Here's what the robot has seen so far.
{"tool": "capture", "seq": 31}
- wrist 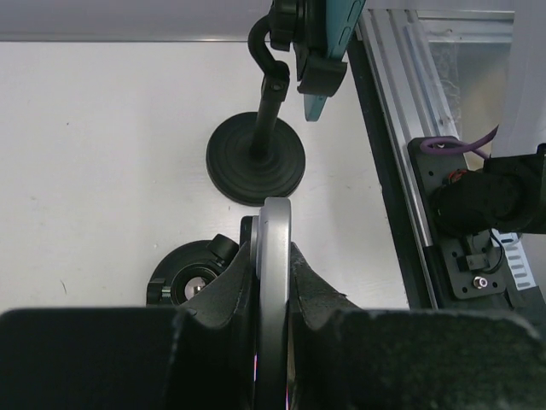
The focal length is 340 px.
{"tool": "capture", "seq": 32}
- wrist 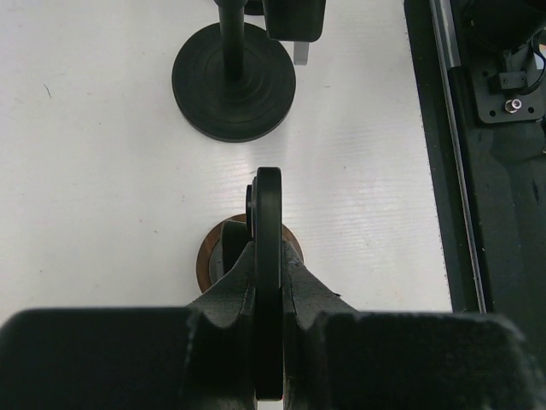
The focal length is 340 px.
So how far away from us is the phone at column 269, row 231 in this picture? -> 10.1 cm.
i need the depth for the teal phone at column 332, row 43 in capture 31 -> 17.4 cm.
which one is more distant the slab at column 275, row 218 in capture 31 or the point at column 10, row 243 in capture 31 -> The point at column 10, row 243 in capture 31.
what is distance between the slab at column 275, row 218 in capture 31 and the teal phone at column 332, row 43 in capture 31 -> 12.3 cm.
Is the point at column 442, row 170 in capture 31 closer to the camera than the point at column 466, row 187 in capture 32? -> No.
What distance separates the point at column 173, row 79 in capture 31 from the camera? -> 39.8 cm.
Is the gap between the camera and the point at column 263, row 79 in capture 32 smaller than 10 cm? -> No.
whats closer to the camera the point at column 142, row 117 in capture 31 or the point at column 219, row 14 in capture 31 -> The point at column 142, row 117 in capture 31.
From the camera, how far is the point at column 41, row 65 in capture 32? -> 30.0 cm.
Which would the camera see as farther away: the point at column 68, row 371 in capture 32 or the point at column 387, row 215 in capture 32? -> The point at column 387, row 215 in capture 32.
